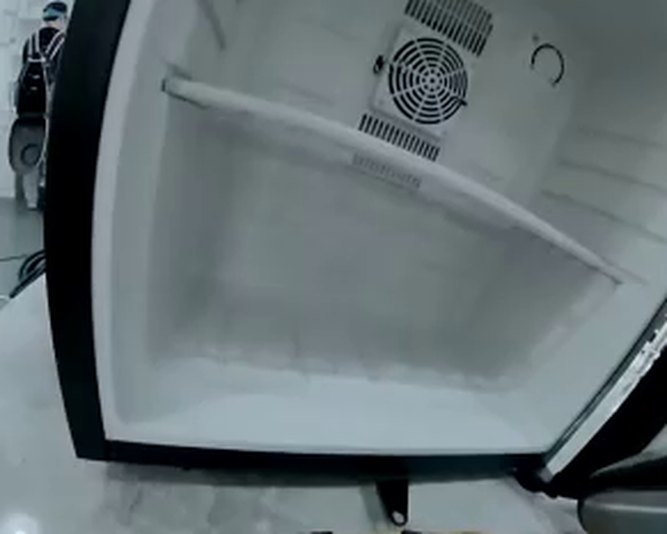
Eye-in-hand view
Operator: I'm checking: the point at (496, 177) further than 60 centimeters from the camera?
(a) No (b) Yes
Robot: a
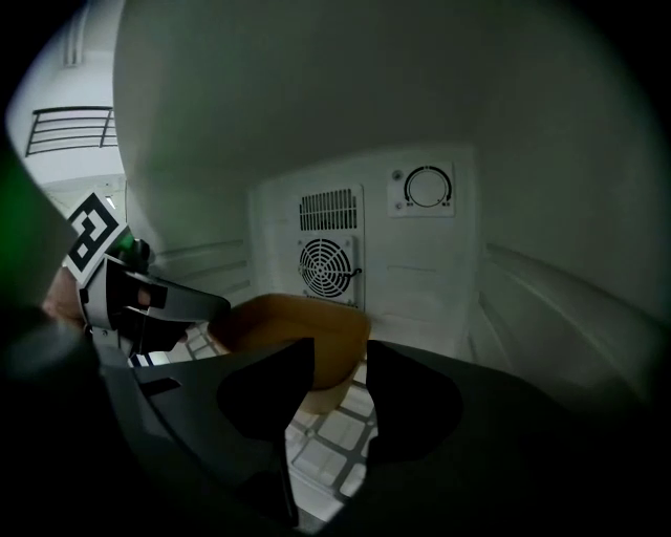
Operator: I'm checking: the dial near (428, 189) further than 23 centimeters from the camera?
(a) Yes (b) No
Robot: b
